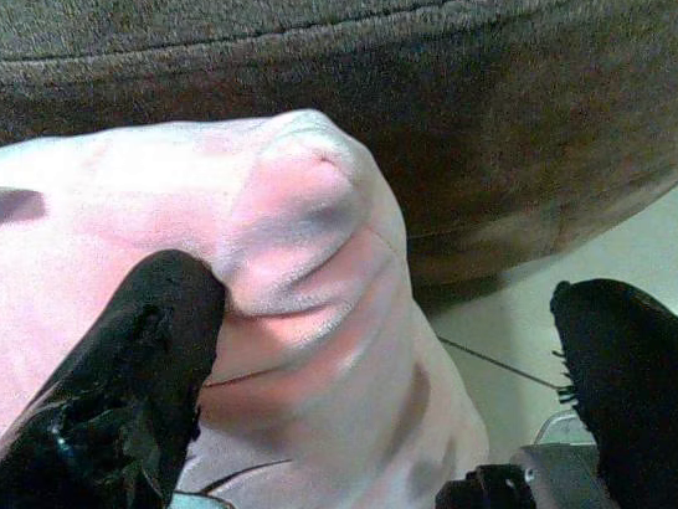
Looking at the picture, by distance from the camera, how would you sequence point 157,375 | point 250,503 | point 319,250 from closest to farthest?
1. point 157,375
2. point 319,250
3. point 250,503

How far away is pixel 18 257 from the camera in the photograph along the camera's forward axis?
11.5 centimetres

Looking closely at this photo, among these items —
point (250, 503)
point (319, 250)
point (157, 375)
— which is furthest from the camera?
point (250, 503)

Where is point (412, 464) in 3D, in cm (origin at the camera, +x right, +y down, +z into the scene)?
(2.9, 8.1, 19.4)

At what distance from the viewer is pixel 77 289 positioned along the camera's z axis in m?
0.11

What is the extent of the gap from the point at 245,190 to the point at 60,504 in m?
0.05

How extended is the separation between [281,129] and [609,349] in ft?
0.23

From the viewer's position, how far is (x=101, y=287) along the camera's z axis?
0.11 m

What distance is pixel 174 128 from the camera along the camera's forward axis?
112 mm

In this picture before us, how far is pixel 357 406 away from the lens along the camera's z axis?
12.7 centimetres

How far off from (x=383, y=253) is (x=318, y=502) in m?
0.09

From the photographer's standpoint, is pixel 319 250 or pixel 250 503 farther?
pixel 250 503

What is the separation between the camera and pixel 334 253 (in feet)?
0.31

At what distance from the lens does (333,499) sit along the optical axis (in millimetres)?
160

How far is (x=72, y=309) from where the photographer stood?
0.369 feet

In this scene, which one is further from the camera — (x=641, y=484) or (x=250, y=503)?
(x=250, y=503)

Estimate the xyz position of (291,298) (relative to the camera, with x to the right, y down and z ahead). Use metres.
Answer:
(-0.009, 0.008, 0.095)

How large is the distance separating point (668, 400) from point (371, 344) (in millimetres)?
60

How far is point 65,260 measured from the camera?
111 millimetres

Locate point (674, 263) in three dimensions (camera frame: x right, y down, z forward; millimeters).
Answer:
(256, 7, 375)

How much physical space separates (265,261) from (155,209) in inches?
1.04

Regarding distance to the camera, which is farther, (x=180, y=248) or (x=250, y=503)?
(x=250, y=503)
